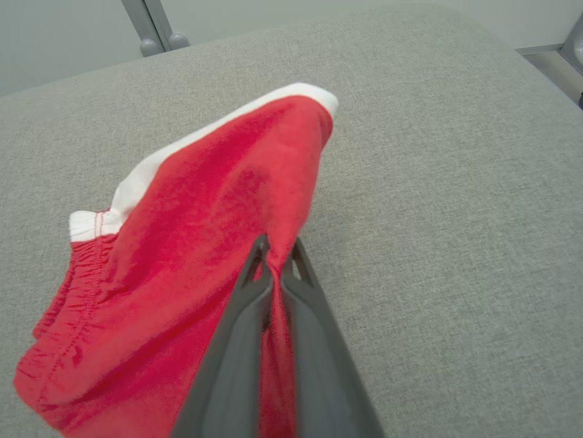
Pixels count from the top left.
depth reading for the surface at (x=247, y=45) (millimeters):
332
3D distance between the surface at (x=96, y=312) and the surface at (x=378, y=288) (millimeters):
152
viewer distance to the surface at (x=160, y=348) (millimeters):
117
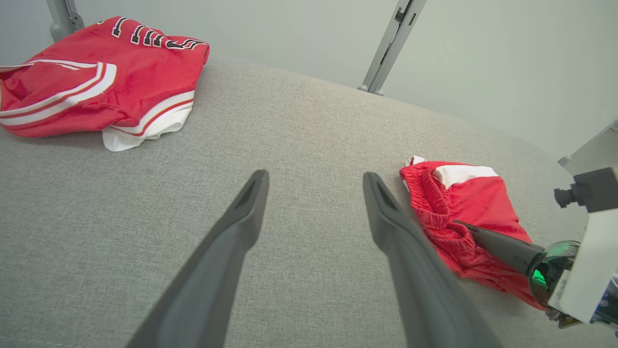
depth reading for the surface at (x=344, y=29) (millimeters):
741
3D distance between the surface at (x=552, y=133) and the surface at (x=344, y=29) (millimeters):
986
viewer distance to the surface at (x=462, y=15) (millimeters):
700
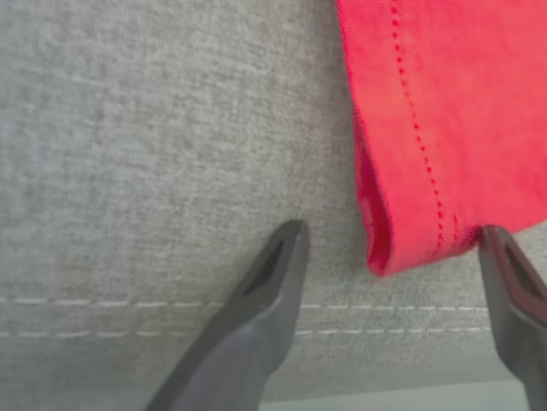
depth reading for the surface at (x=81, y=116) (millimeters):
85
3D distance between the surface at (x=375, y=291) and the surface at (x=408, y=340) (millimeters):
23
viewer distance to the surface at (x=60, y=368) (millimeters):
99
